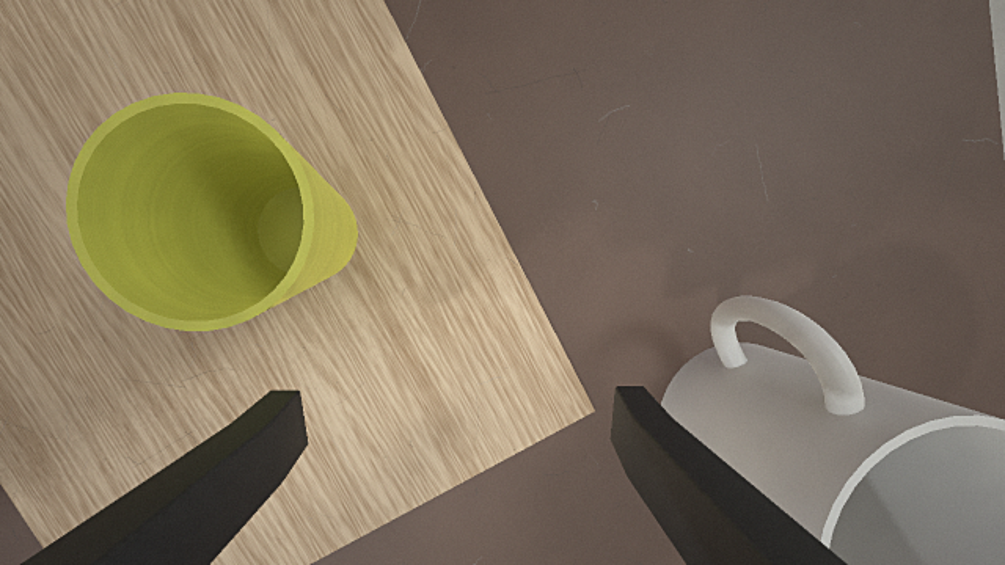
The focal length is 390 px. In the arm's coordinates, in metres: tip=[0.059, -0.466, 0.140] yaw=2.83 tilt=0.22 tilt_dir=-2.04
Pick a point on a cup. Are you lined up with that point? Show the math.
Cup: at (201, 214)
Where the gripper would land: (466, 356)
Error right in the picture ~ -0.102 m
Error up in the picture ~ 0.068 m
Picture right, in the arm's axes = (cos(yaw), sin(yaw)) = (cos(2.83), sin(2.83)) = (-0.952, 0.307)
Picture up, in the arm's axes = (-sin(yaw), cos(yaw)) = (-0.307, -0.952)
Move = error right * picture right + error up * picture up = -0.102 * (-0.952, 0.307) + 0.068 * (-0.307, -0.952) = (0.076, -0.096) m
Goal = tip + move = (0.059, -0.466) + (0.076, -0.096) = (0.135, -0.562) m
Length of the move = sqrt(0.076**2 + (-0.096)**2) = 0.122 m
Lined up (within 0.02 m)? 0.122 >= 0.02, so no
